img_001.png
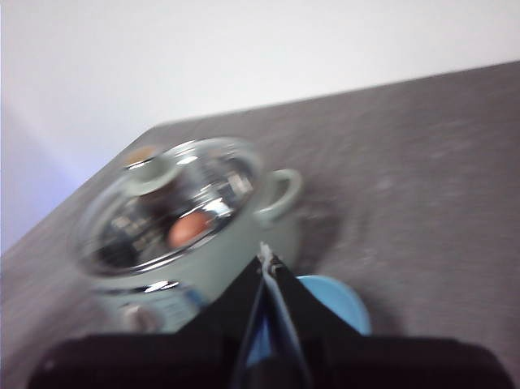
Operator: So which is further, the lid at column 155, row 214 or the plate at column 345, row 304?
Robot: the lid
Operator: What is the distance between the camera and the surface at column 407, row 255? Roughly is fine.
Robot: approximately 41 cm
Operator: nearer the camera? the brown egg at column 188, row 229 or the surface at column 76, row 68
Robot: the brown egg at column 188, row 229
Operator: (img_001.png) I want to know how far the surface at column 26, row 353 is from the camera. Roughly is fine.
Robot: approximately 51 cm
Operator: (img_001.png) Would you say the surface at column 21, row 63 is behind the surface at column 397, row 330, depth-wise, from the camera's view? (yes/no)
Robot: yes
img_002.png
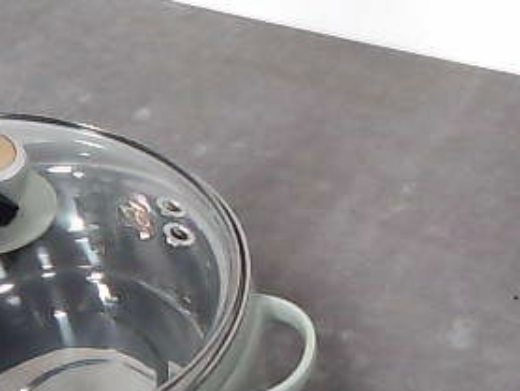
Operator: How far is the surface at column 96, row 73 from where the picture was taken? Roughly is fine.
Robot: approximately 84 cm
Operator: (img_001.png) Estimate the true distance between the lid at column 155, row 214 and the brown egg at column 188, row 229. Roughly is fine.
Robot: approximately 9 cm
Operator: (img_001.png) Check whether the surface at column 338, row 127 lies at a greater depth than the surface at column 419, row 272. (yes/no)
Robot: yes
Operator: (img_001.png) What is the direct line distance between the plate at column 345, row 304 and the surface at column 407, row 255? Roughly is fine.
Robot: approximately 12 cm
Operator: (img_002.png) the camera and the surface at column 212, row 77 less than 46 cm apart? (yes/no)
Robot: no
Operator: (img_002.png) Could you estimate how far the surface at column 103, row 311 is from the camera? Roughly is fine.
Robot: approximately 53 cm
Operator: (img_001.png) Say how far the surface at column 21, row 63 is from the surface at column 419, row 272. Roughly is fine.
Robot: approximately 131 cm
